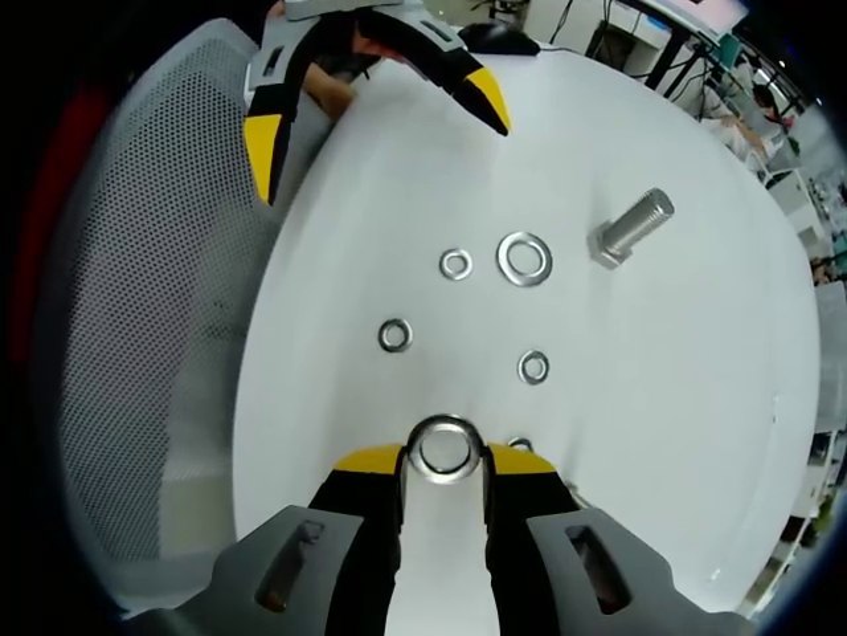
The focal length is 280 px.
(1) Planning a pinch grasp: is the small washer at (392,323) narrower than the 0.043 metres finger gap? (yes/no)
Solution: Yes.
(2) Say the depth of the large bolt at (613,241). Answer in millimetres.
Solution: The large bolt at (613,241) sits about 144 millimetres away.
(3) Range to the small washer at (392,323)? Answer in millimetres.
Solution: That's 157 millimetres.
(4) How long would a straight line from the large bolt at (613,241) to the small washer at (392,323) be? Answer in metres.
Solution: Approximately 0.146 metres.
